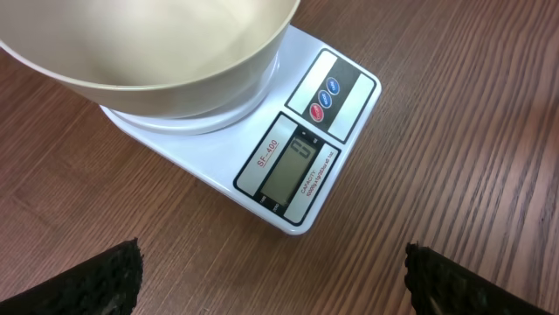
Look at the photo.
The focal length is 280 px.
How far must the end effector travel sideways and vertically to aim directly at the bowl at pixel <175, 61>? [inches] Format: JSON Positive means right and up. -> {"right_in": -2.9, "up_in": 1.8}
